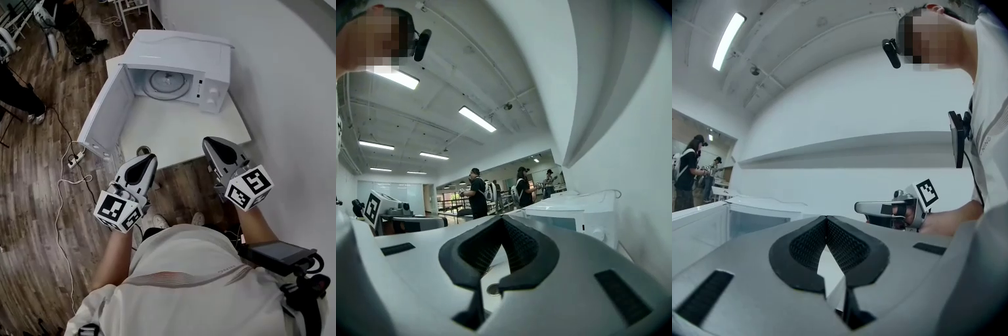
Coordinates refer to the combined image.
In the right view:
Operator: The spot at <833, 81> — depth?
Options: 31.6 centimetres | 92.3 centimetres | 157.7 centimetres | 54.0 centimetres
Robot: 92.3 centimetres
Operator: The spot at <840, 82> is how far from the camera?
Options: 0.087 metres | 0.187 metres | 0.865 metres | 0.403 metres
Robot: 0.865 metres
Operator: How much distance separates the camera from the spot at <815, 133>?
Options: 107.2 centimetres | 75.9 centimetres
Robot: 75.9 centimetres
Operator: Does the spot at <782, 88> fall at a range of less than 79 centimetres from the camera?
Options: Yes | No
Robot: No
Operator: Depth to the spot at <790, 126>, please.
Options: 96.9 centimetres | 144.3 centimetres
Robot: 96.9 centimetres
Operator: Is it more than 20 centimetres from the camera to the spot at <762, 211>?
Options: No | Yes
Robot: Yes
